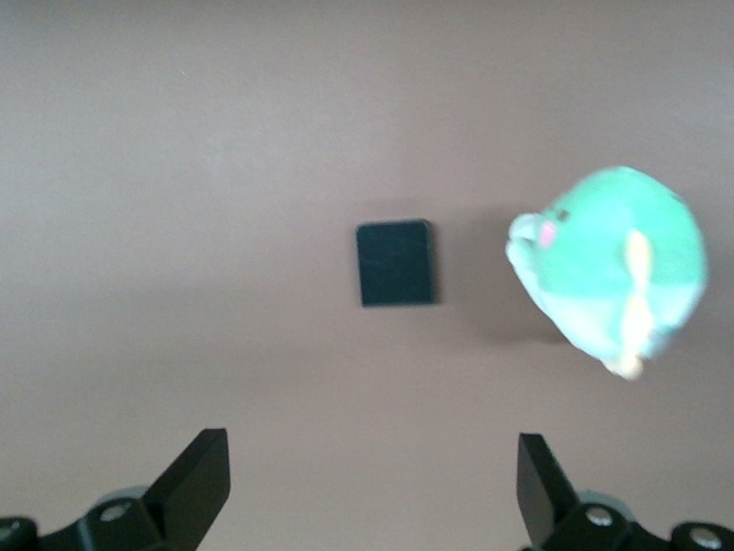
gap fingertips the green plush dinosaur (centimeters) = 19.4
